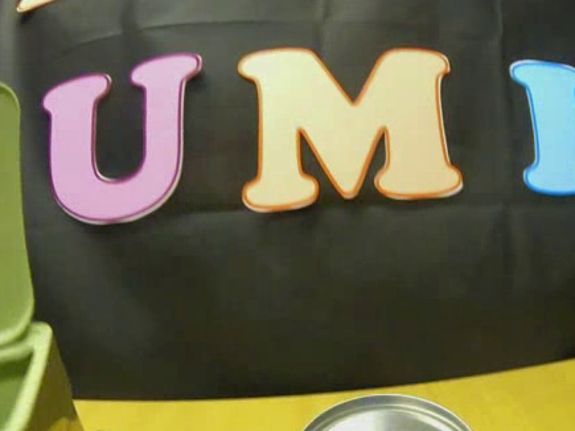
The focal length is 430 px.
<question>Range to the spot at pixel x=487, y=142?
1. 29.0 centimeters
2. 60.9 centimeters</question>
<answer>2</answer>
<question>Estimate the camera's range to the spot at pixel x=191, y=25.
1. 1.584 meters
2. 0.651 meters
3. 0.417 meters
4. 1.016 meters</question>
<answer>2</answer>
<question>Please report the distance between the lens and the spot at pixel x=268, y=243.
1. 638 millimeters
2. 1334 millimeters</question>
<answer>1</answer>
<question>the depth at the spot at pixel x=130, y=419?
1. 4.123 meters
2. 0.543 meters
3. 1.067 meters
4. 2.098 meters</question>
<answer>2</answer>
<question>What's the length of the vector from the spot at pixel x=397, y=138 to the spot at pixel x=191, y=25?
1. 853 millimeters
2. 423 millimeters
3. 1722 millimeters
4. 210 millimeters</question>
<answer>2</answer>
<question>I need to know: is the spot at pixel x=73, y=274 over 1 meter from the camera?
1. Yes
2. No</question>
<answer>2</answer>
